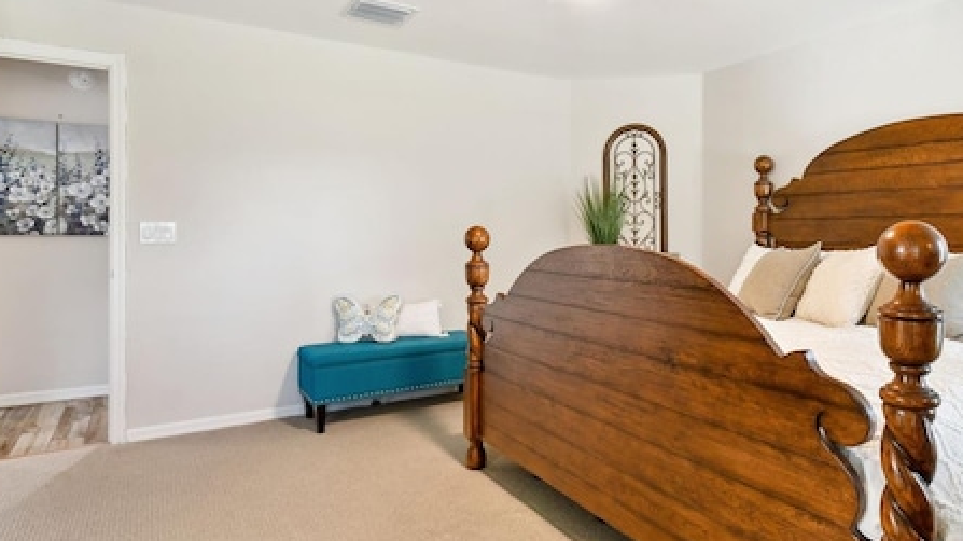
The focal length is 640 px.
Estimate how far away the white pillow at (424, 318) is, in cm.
414.1
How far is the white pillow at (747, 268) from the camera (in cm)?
357.2
